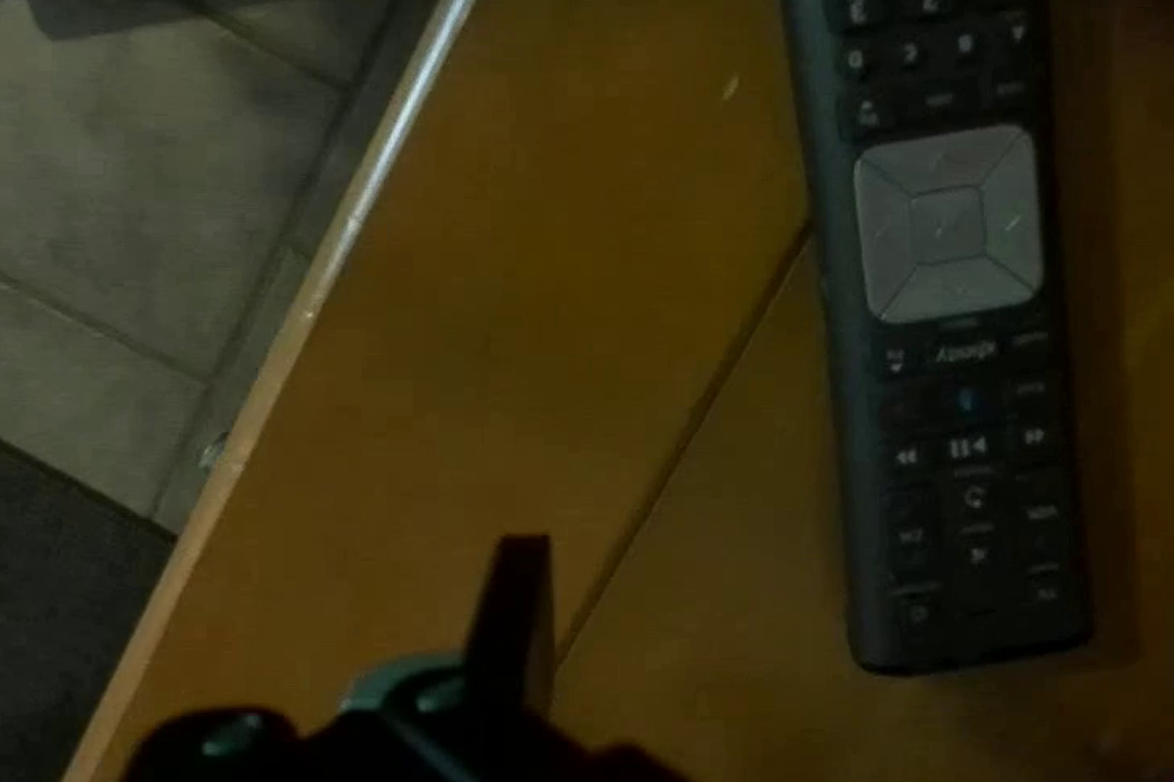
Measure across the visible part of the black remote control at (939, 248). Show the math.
Physical size: about 4.5 cm
Opposite edges: (817, 259), (1053, 239)
Size in pixels = sqrt((1053 - 817)^2 + (259 - 239)^2) = 237 px
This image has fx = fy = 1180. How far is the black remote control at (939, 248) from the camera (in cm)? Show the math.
Distance = focal length * physical size / size in pixels = 1180 * 4.5 / 237 = 22.4 cm
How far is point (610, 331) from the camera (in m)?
0.251
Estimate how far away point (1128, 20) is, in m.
0.240
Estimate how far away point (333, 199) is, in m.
1.073
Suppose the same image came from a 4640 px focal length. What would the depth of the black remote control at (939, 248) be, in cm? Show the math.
Distance = focal length * physical size / size in pixels = 4640 * 4.5 / 237 = 88.1 cm
